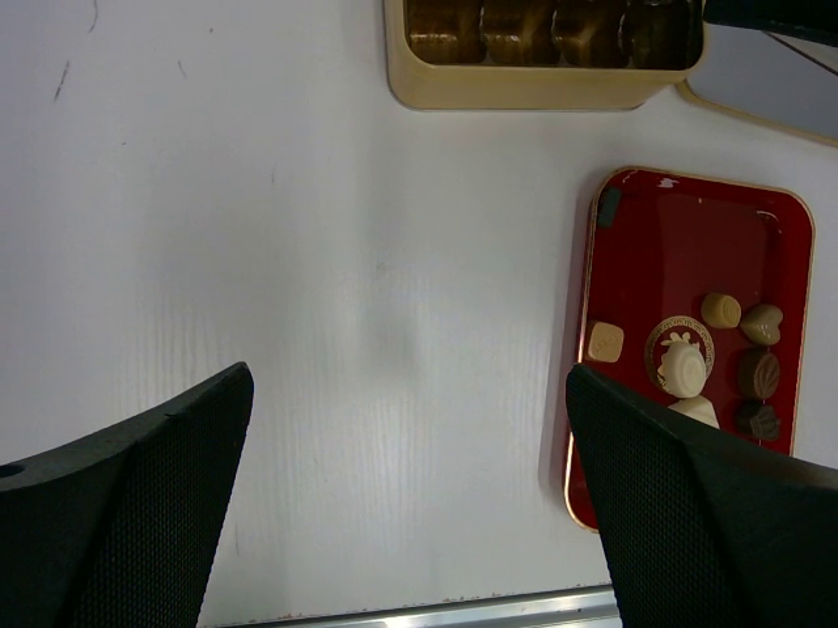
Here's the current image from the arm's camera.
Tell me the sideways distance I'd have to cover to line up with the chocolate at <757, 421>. Just about 23.6 cm to the right.
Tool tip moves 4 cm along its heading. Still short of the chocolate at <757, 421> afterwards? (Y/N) Y.
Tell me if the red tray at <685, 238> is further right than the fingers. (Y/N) Y.
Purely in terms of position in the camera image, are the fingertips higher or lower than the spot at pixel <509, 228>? The fingertips are lower in the camera image.
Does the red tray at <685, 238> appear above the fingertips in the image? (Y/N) Y.
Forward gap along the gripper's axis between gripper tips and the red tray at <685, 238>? Still 18.5 cm.
